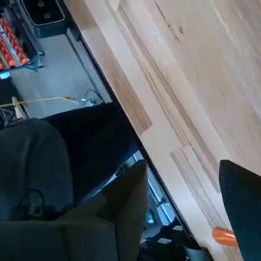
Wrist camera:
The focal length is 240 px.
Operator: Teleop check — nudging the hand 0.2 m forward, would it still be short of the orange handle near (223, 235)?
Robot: no
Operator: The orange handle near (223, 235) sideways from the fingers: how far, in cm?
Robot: The left-right offset of the orange handle near (223, 235) with respect to the end effector is 5.4 cm to the right.
